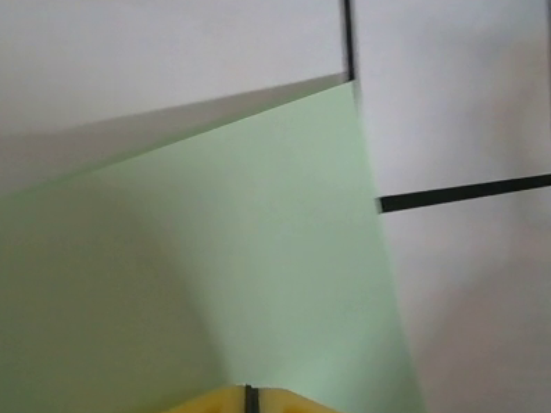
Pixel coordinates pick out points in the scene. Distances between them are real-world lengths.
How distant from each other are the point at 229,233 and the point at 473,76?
9.4cm

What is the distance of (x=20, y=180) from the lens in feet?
0.267

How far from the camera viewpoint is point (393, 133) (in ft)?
0.449

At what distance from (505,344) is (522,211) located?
4.2 cm

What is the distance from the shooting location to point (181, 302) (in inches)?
3.90

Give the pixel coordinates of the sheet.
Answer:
[165, 269]

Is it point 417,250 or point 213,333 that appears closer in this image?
point 213,333

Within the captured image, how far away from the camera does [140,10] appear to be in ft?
0.309

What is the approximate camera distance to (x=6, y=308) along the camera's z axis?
80 mm

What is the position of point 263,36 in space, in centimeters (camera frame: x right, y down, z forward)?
(-0.3, -3.4, 11.1)

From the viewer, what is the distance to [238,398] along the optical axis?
84 millimetres

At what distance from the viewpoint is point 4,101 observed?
80mm

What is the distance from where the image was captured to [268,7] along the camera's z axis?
0.112 metres

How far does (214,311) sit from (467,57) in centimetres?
10.4

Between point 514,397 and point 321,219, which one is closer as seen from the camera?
point 321,219

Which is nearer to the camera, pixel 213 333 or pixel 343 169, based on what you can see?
pixel 213 333

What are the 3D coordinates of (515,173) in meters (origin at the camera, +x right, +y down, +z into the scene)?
(0.074, -0.010, 0.175)

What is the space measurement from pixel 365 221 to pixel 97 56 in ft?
0.233
